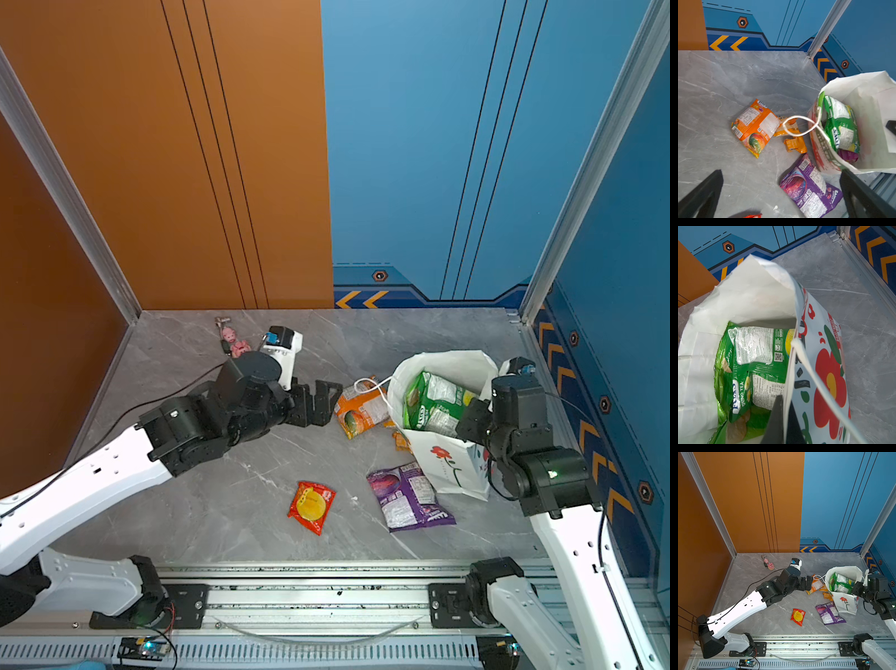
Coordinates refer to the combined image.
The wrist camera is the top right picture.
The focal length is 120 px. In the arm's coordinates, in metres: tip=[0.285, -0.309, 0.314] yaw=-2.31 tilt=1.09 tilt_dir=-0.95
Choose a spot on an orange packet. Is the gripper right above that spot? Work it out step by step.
Orange packet: at (755, 128)
Where the gripper would land: (739, 189)
Error right in the image ≈ 0.018 m
Error up in the image ≈ 0.149 m
Image right, in the arm's axes = (cos(yaw), sin(yaw)) = (cos(-2.31), sin(-2.31)) = (-0.674, -0.739)
Image up, in the arm's axes = (-sin(yaw), cos(yaw)) = (0.739, -0.674)
Move = error right · image right + error up · image up = 0.018 · (-0.674, -0.739) + 0.149 · (0.739, -0.674) = (0.098, -0.114) m
New position = tip + move = (0.285, -0.309) + (0.098, -0.114) = (0.383, -0.423) m
Distance to move = √(0.098² + (-0.114)²) = 0.150 m
Lined up (within 0.02 m)? 0.150 ≥ 0.02, so no
